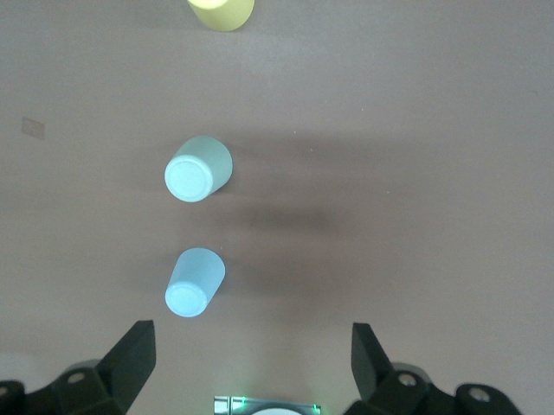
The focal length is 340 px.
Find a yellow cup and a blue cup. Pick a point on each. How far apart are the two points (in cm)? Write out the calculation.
Yellow cup: at (220, 15), depth ≈ 34.6 cm
Blue cup: at (199, 271), depth ≈ 46.2 cm
Gap in the image plane ≈ 29.3 cm
Depth gap = 46.2 - 34.6 = 11.6 cm
Straight-line distance = √(gap in the image plane² + depth gap²) = √(29.3² + 11.6²) = 31.5 cm
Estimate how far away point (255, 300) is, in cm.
53.9
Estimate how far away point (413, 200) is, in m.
0.471
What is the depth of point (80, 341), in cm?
57.9
